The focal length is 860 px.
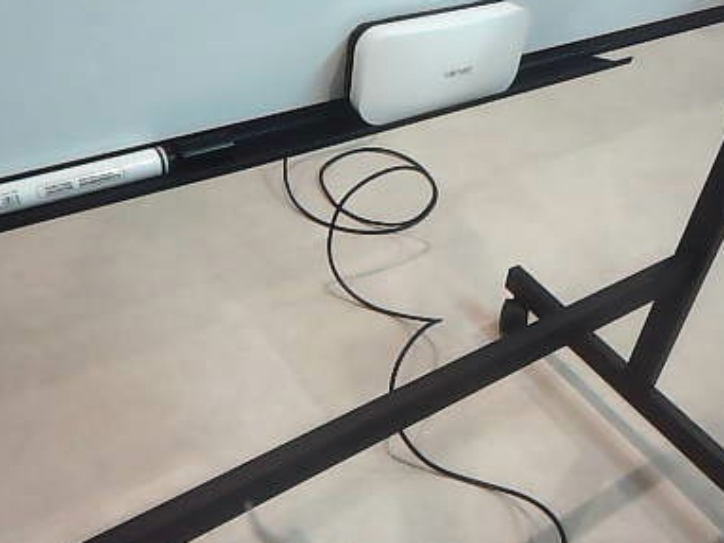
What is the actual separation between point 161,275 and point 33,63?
1.02m

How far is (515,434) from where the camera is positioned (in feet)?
4.01

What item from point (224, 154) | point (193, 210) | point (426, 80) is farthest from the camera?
point (193, 210)

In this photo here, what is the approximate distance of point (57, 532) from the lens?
3.494 feet

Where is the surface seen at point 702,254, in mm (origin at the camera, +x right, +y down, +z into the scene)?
(406, -20, 1008)

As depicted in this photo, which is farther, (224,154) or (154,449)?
(154,449)

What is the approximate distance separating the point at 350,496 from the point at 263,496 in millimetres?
378

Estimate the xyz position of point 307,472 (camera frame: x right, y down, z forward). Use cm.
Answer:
(-4.9, 18.1, 78.9)

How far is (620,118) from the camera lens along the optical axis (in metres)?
1.92

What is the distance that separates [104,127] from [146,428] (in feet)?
2.63

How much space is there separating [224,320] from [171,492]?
0.31 meters

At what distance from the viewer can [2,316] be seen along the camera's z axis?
51.91 inches

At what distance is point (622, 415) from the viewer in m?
1.26

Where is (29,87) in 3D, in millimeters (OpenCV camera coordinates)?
(-160, -89, 421)

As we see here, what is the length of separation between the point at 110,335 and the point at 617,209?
964 mm

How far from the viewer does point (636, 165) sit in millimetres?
1781

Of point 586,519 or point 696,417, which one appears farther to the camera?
point 696,417

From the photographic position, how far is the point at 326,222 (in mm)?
1545

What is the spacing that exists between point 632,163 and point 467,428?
83.1cm

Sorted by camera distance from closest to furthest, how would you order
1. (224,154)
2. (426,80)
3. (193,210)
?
(224,154)
(426,80)
(193,210)

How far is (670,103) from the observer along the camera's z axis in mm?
1999

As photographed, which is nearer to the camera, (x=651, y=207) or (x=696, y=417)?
(x=696, y=417)

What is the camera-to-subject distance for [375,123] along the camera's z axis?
1.734ft
